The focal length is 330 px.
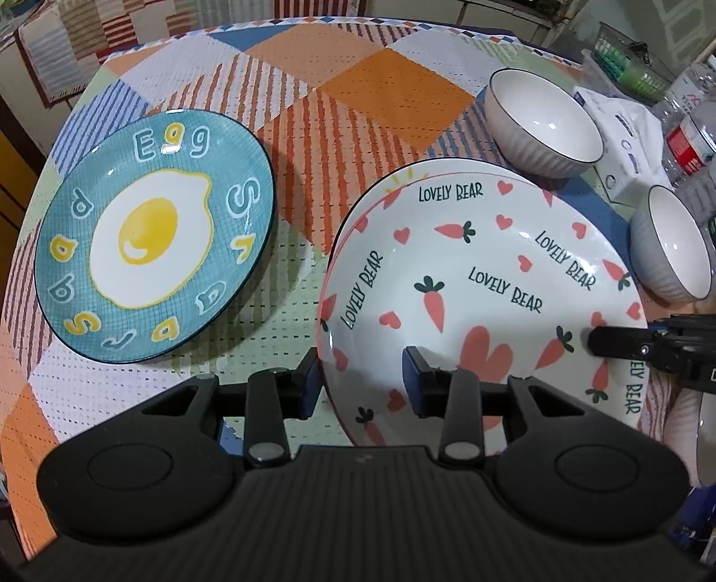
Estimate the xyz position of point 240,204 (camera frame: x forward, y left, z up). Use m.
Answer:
(0.210, 0.081, 0.048)

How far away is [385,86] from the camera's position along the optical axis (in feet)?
0.965

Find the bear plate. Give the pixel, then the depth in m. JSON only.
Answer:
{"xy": [483, 287], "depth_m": 0.187}

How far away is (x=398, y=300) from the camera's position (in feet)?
0.583

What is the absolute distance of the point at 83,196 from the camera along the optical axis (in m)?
0.193

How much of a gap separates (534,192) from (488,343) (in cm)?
10.1

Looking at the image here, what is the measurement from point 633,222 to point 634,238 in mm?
18

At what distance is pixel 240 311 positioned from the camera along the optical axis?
0.649ft

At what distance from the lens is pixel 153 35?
0.756m

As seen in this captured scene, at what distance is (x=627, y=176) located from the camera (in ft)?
0.792

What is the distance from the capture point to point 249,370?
0.608 ft

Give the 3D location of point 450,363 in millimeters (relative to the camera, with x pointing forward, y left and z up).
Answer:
(169, -47, -46)

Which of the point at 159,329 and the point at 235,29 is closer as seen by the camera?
the point at 159,329

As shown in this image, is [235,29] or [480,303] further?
[235,29]

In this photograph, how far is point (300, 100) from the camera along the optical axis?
27.3cm

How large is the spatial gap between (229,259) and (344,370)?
103mm

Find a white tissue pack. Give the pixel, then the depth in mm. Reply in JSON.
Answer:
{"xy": [627, 134], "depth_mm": 247}

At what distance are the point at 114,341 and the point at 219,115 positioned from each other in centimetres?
17.4

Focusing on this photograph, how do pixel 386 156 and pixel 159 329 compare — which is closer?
pixel 159 329
